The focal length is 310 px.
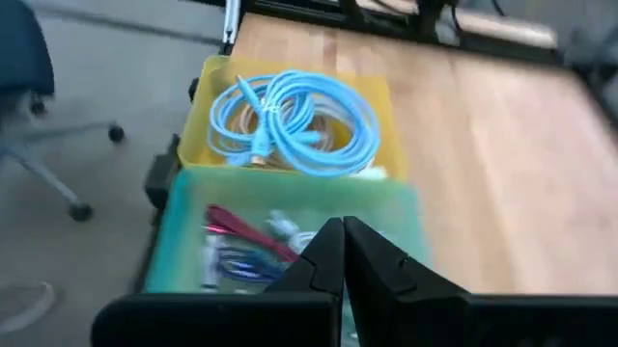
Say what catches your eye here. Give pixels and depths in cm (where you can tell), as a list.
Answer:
- green bin (183,226): 33.4 cm
- blue cable (294,121)
- yellow bin (203,146): 39.7 cm

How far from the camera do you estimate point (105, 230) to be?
1.140 metres

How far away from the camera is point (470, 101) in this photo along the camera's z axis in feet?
1.869

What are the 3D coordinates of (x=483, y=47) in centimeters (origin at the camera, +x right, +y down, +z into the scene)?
(37.3, -27.5, 66.4)

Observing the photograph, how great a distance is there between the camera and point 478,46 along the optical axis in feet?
2.178

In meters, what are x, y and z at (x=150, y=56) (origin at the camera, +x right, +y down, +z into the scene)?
(-0.897, -0.664, 1.727)

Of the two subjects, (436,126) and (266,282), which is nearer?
(266,282)

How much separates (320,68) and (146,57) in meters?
1.563

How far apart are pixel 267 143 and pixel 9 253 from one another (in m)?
1.249

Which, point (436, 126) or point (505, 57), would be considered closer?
point (436, 126)

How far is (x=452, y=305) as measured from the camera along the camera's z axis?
0.038 meters

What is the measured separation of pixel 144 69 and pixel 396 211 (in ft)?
5.669

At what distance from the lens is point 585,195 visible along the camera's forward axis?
48.0cm

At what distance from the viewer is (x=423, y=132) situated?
1.645 ft

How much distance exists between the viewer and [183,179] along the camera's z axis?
321mm

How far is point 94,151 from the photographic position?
52.03 inches

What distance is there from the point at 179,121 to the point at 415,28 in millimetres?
1203

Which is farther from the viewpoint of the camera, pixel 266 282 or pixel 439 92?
pixel 439 92
